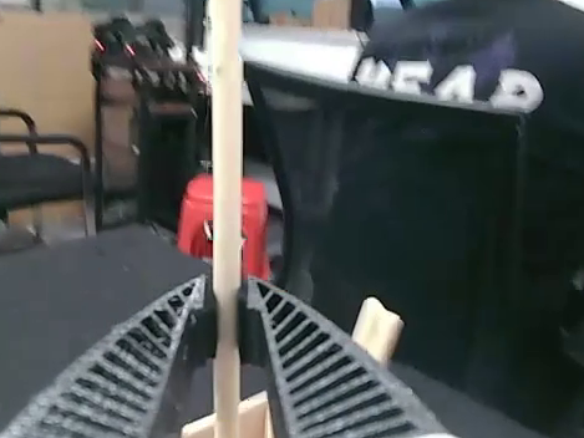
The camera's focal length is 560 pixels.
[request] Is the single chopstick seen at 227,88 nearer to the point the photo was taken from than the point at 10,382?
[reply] Yes.
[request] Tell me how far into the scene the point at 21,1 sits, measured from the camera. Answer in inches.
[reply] 96.2 inches.
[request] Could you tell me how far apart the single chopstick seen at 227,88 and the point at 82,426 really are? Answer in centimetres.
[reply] 7.2 centimetres.
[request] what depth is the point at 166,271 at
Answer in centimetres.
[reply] 56.7 centimetres.
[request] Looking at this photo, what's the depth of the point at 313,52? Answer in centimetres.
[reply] 225.5 centimetres.
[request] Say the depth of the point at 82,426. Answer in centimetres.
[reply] 8.3 centimetres.
